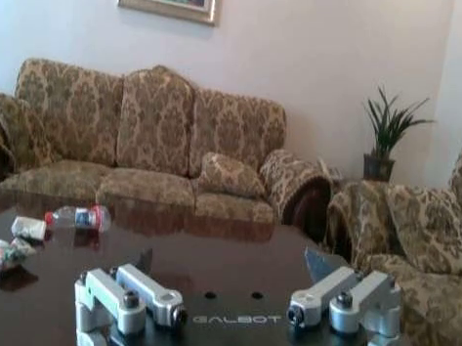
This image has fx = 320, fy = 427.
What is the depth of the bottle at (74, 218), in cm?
114.2
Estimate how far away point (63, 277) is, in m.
0.918
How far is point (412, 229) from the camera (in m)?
1.630
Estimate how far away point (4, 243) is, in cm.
93.6
